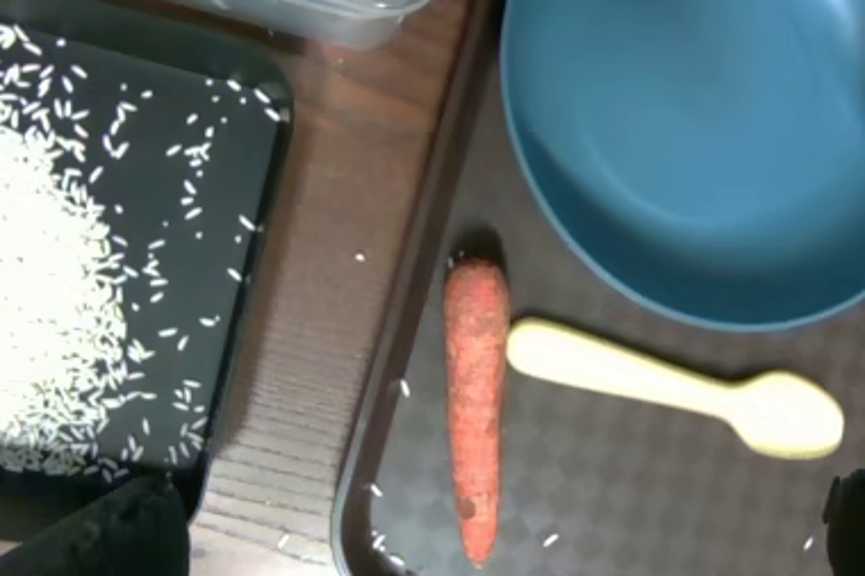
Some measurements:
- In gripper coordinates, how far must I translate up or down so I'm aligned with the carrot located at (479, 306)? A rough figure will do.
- down: 3 inches
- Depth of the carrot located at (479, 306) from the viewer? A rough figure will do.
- ~11 inches
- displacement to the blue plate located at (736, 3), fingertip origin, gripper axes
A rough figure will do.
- right: 4 inches, up: 1 inch and forward: 11 inches
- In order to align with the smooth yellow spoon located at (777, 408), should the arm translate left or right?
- right
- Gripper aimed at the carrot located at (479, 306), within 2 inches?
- no
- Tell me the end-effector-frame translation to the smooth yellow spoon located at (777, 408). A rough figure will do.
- right: 5 inches, down: 6 inches, forward: 8 inches
